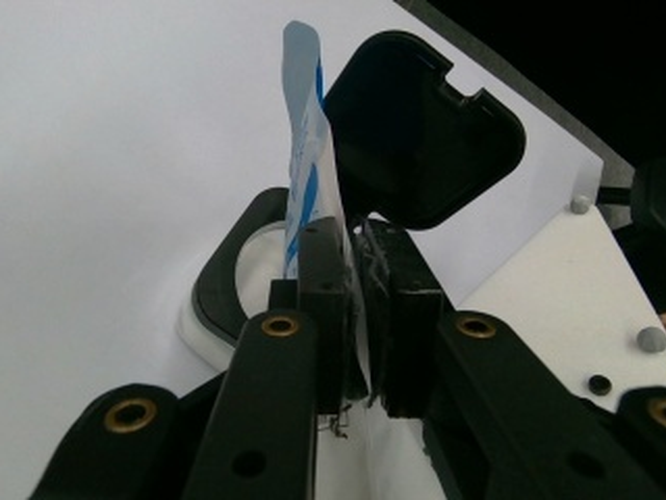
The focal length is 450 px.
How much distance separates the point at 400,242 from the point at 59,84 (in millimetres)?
261

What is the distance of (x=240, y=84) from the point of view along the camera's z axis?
12.43 inches

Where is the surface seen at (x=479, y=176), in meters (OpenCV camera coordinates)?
(0.058, -0.029, 0.182)

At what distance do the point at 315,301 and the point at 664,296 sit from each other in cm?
51.4

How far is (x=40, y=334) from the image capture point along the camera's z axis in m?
0.214

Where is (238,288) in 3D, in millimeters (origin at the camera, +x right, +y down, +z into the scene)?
(-40, 16, 185)

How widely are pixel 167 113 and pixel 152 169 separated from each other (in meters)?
0.043

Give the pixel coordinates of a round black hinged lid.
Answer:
[425, 126]

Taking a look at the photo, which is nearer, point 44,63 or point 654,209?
point 44,63

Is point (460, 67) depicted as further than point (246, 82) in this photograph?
Yes

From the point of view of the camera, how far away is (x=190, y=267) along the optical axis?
0.258 meters

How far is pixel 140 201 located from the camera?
0.847 feet

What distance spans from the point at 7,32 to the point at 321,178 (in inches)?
10.35

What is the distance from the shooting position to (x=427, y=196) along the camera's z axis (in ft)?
0.652

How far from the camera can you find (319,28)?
366 millimetres

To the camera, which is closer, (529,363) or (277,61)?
(529,363)

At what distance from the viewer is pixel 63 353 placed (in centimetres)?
21.6

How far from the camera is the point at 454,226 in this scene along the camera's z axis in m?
0.356
